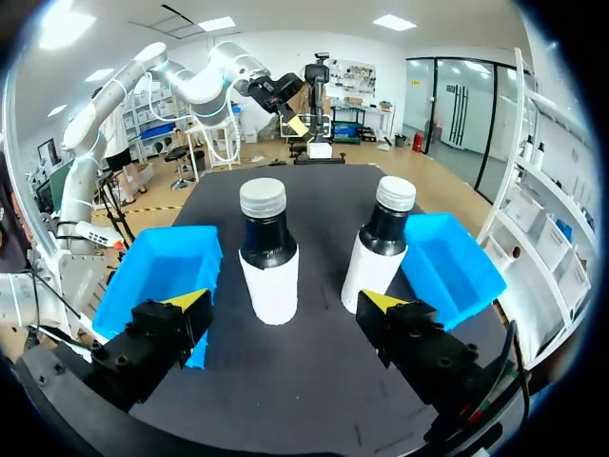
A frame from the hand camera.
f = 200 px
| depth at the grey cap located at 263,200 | 6.1 in |
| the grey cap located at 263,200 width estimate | 1.5 in |
